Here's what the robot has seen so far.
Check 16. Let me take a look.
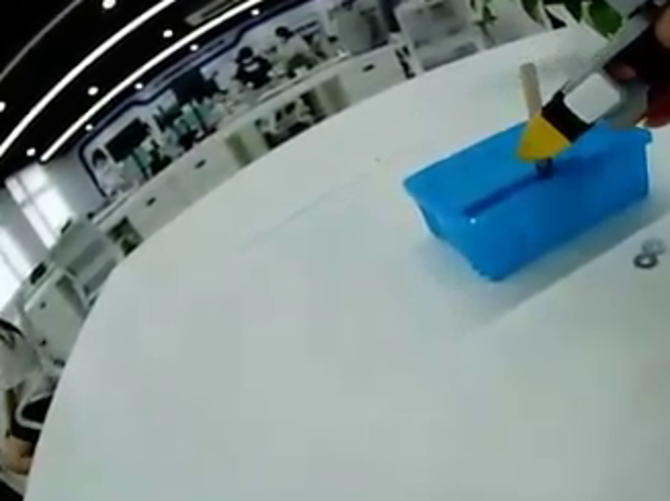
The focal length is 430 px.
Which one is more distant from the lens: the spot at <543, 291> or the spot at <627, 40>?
spot at <543, 291>
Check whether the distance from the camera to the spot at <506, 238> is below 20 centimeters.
nope
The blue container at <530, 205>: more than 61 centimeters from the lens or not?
nope
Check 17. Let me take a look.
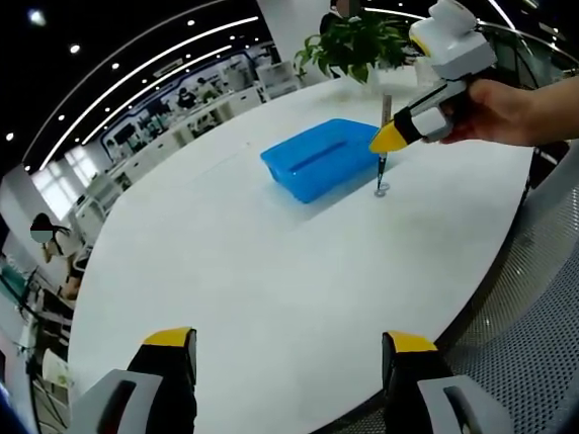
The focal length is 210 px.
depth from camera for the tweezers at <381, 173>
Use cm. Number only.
24.2
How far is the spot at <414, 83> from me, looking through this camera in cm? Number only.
67.3
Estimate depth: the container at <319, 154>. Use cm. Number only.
37.5
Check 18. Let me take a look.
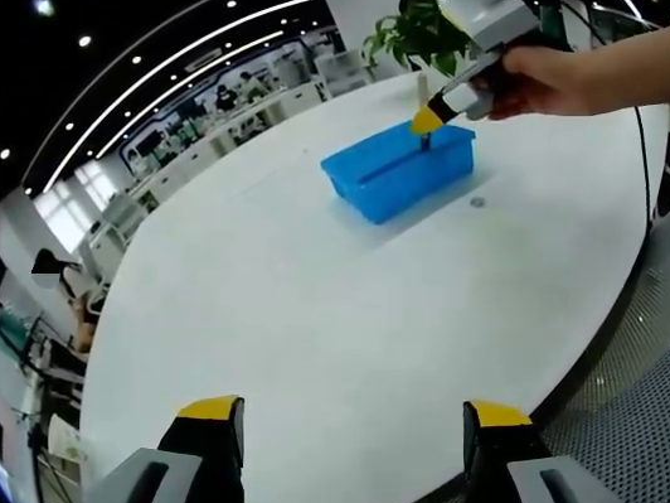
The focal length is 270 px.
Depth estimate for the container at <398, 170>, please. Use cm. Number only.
25.2
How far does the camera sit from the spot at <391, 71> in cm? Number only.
232.5
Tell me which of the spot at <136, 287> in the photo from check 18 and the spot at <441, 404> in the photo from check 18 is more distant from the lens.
spot at <136, 287> in the photo from check 18
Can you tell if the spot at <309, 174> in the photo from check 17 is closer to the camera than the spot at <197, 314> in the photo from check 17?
nope
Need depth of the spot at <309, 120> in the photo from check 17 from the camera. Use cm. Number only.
56.2
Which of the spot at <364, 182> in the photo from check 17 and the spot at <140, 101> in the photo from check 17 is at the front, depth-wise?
spot at <364, 182> in the photo from check 17
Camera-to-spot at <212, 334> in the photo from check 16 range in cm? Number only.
42.8
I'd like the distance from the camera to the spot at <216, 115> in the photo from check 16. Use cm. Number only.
527.1
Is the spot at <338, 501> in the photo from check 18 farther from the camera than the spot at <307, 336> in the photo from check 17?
nope
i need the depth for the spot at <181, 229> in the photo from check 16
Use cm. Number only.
92.4
